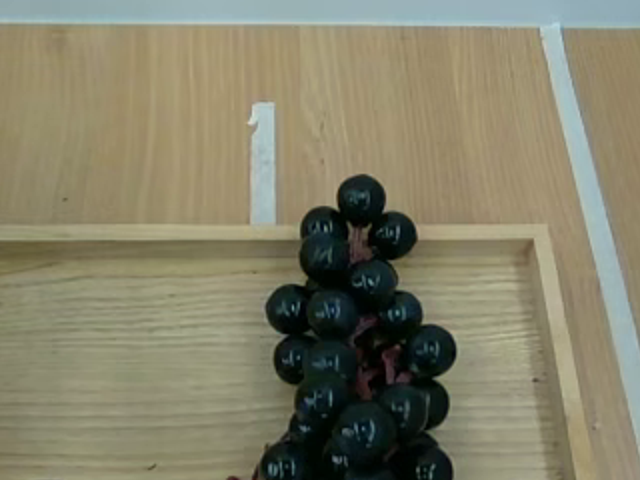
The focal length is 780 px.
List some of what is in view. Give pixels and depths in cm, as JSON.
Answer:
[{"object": "grapes", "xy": [357, 401], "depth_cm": 27.1}, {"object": "shallow wooden tray", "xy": [93, 423], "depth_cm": 31.7}]

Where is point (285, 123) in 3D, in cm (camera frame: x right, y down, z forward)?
(-1.7, -6.0, 41.4)

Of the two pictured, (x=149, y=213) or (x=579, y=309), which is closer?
(x=579, y=309)

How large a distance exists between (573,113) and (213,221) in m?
0.201

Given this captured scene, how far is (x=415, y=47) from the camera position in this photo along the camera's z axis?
44.5 centimetres

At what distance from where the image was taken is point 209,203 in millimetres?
386

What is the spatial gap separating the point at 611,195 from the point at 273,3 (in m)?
0.210

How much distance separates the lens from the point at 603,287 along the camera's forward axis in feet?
1.182

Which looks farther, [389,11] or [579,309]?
[389,11]

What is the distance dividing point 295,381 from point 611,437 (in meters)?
0.139

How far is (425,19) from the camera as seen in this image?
1.483 ft

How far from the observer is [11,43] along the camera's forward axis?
0.442 m

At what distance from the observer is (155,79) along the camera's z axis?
0.429 meters

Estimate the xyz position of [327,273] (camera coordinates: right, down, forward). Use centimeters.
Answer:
(0.3, 1.4, 31.1)

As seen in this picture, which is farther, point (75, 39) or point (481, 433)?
point (75, 39)

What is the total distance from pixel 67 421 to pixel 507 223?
0.220 m

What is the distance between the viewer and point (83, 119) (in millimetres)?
414

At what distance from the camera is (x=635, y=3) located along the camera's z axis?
0.443m
